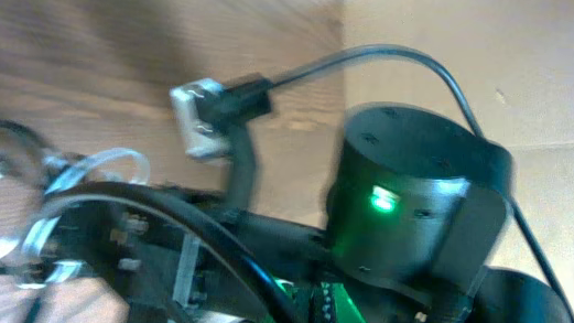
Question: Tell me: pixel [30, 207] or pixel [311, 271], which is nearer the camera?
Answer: pixel [311, 271]

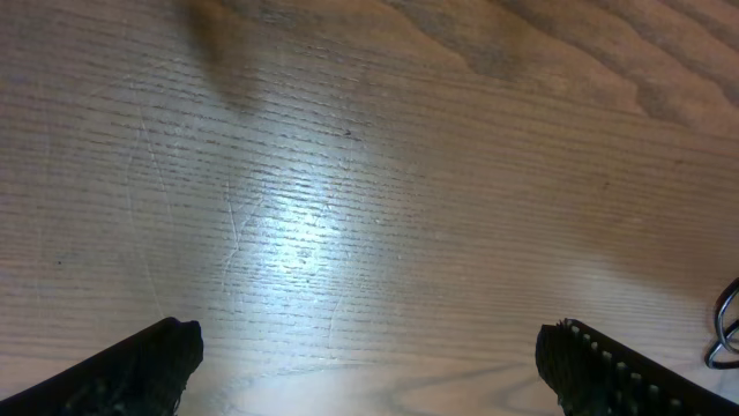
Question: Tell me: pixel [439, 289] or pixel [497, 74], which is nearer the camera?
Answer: pixel [497, 74]

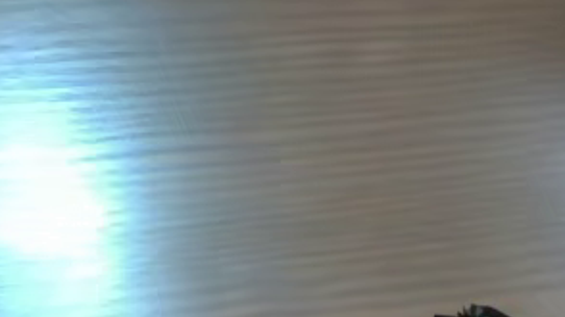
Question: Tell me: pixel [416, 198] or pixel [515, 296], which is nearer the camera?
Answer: pixel [416, 198]

